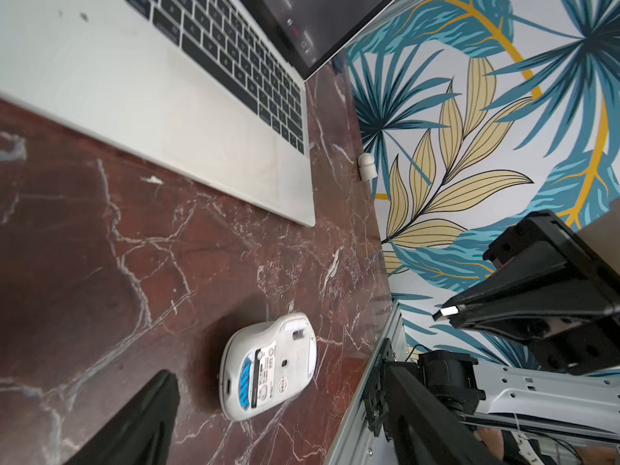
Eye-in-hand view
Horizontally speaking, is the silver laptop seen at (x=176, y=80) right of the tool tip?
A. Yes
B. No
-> B. No
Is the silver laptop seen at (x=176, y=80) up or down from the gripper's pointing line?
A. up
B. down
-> A. up
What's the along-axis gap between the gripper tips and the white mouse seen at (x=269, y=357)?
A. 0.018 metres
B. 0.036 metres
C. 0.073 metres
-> C. 0.073 metres
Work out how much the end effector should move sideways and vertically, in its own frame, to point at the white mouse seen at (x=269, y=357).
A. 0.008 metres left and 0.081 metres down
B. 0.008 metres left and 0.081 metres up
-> A. 0.008 metres left and 0.081 metres down
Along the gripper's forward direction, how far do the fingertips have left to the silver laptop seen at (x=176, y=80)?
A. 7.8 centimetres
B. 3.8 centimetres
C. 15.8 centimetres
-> C. 15.8 centimetres
